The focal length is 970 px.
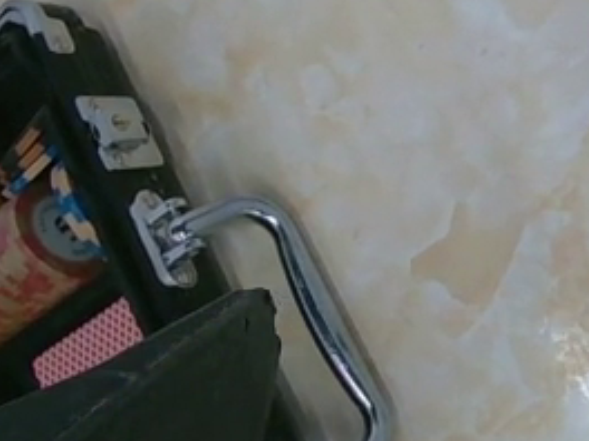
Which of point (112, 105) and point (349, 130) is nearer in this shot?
point (349, 130)

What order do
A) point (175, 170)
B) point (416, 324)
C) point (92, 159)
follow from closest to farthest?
point (416, 324)
point (92, 159)
point (175, 170)

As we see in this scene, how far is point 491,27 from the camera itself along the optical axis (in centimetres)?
29.8

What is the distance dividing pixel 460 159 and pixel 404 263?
0.133ft

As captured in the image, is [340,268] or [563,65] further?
[340,268]

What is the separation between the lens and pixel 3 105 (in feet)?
1.26

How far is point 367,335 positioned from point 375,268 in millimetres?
23

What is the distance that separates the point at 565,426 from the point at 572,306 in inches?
1.51

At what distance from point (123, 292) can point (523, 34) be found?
0.15 metres

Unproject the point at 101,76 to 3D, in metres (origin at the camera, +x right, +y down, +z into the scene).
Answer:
(-0.065, -0.051, 0.366)

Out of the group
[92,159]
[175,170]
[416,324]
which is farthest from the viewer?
[175,170]

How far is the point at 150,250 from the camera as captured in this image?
1.105ft

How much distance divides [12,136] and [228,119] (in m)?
0.08

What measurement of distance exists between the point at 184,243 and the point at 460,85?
0.10 m

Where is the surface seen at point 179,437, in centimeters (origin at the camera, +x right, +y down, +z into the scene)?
(-1.2, 2.5, 11.9)

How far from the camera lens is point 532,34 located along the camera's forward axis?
0.950 feet

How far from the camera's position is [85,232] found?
1.128 ft

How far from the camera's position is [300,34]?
1.117 feet

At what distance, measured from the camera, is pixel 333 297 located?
0.34m

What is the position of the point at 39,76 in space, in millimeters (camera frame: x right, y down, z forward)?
(-84, -50, 363)

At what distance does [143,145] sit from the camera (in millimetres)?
359

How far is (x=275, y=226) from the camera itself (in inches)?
13.35

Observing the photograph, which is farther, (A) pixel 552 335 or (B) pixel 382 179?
(B) pixel 382 179
